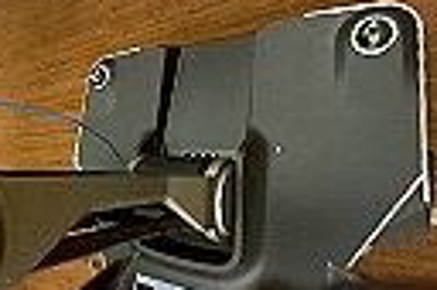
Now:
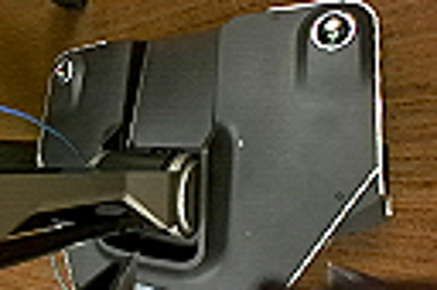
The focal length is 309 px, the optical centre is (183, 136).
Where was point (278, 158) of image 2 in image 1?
[315, 165]
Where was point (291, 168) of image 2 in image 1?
[330, 175]
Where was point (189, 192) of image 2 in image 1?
[226, 197]
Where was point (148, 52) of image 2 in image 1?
[182, 58]
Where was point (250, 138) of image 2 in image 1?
[287, 144]
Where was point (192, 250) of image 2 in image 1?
[228, 254]
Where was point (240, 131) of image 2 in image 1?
[277, 138]
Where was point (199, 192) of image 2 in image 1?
[235, 198]
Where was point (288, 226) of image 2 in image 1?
[326, 234]
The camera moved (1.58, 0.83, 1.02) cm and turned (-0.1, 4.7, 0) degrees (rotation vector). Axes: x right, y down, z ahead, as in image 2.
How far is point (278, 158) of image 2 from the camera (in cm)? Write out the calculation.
Match in image 1: (315, 165)
Lens distortion: small
Corrected for the turn = (315, 165) rotated by (0.1, -4.7, 0) degrees = (286, 164)
Parallax in x = 286 - 278 = 8 px, too small to triangulate
Estimated depth ≈ 44.1 cm
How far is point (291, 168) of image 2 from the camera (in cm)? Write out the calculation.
Match in image 1: (330, 175)
Lens distortion: small
Corrected for the turn = (330, 175) rotated by (0.1, -4.7, 0) degrees = (300, 173)
Parallax in x = 300 - 291 = 9 px, too small to triangulate
Estimated depth ≈ 43.1 cm
